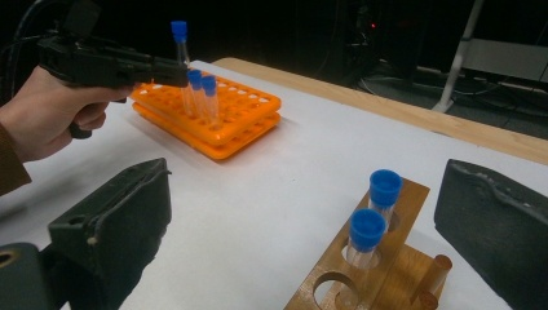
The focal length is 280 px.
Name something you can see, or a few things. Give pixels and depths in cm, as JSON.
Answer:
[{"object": "wooden rack", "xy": [361, 277], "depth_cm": 14.9}]

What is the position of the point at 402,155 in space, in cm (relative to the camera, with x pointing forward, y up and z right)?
(35.7, 0.0, 16.6)

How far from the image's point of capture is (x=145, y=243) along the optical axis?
2.91 inches

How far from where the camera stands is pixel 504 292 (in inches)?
2.65

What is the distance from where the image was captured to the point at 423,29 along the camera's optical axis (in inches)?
56.34

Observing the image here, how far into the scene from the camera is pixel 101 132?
0.445 metres

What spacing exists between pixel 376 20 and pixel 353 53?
0.356 metres

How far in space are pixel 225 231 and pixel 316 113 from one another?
25.3 centimetres

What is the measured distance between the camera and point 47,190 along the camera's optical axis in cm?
34.7

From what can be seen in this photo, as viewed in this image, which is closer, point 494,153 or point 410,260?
point 410,260

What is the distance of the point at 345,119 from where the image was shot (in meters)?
0.431

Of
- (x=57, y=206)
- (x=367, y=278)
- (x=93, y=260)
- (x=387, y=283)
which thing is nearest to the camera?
(x=93, y=260)

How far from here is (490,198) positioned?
2.74 inches

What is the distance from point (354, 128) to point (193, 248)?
274 mm

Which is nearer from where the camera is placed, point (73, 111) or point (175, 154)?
point (73, 111)

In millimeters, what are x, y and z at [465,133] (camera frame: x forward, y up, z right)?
(415, 33, 288)

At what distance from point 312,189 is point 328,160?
0.055m

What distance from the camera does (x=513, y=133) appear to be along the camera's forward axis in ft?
1.335
